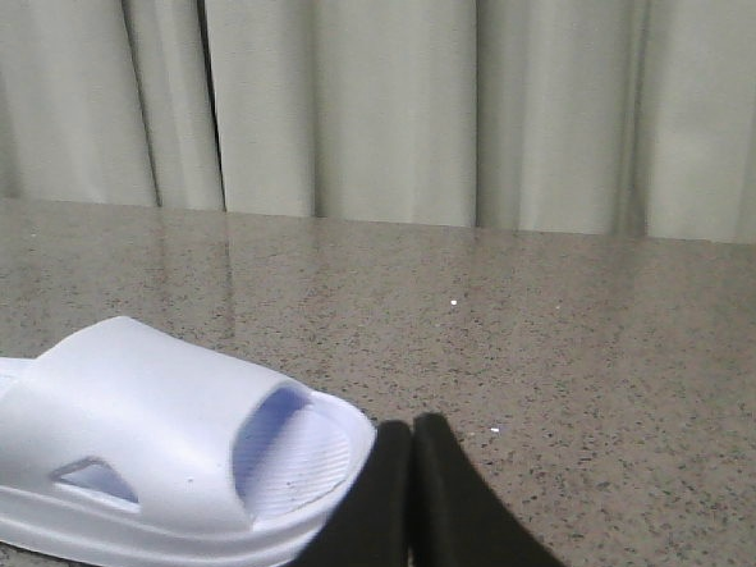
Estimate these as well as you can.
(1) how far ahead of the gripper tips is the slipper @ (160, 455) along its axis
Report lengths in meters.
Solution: 0.077m
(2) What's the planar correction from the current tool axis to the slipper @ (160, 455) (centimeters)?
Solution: left by 8.3cm and down by 5.1cm
